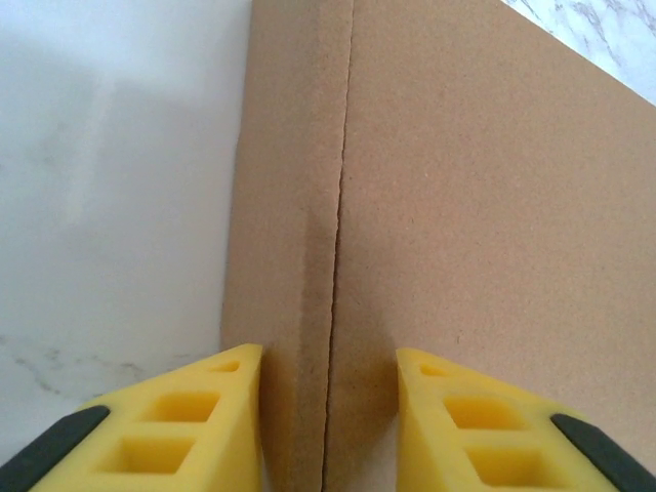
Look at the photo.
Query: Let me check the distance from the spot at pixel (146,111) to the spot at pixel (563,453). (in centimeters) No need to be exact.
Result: Straight line: 12 cm.
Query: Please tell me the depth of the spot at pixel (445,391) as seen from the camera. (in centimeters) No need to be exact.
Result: It's 7 cm away.
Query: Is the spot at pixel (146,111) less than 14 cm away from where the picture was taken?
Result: yep
